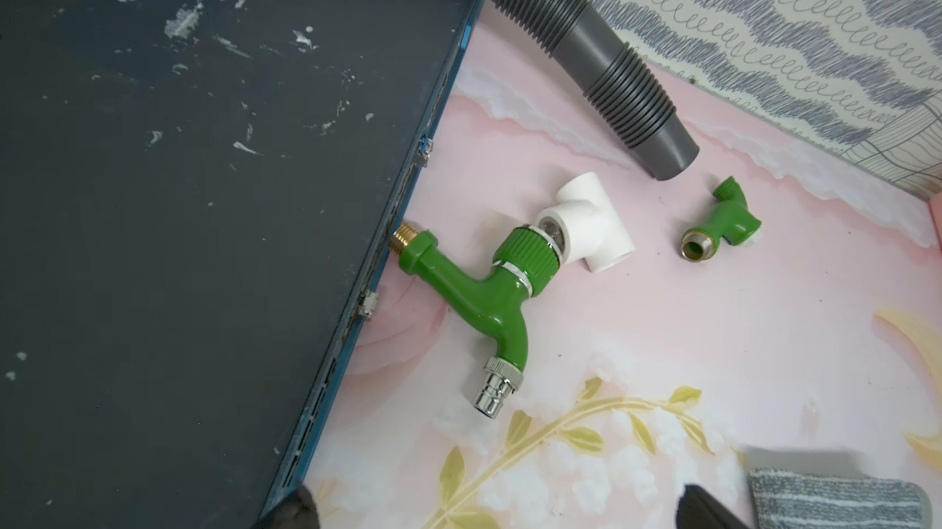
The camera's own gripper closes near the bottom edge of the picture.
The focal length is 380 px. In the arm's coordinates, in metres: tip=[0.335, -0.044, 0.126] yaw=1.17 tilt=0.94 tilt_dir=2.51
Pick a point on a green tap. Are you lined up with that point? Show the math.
Green tap: pixel (732, 224)
Going straight down, the gripper lands at: (431, 494)
Error right in the picture ≈ 0.239 m
Error up in the picture ≈ 0.192 m
Picture right, in the arm's axes = (cos(yaw), sin(yaw)) = (cos(1.17), sin(1.17)) = (0.390, 0.921)
Picture up, in the arm's axes = (-sin(yaw), cos(yaw)) = (-0.921, 0.390)
Move = error right × picture right + error up × picture up = 0.239 × (0.390, 0.921) + 0.192 × (-0.921, 0.390) = (-0.084, 0.295) m
New position = tip + move = (0.335, -0.044) + (-0.084, 0.295) = (0.251, 0.251) m
Distance to move = √((-0.084)² + 0.295²) = 0.307 m
Lined up (within 0.02 m)? 0.307 ≥ 0.02, so no
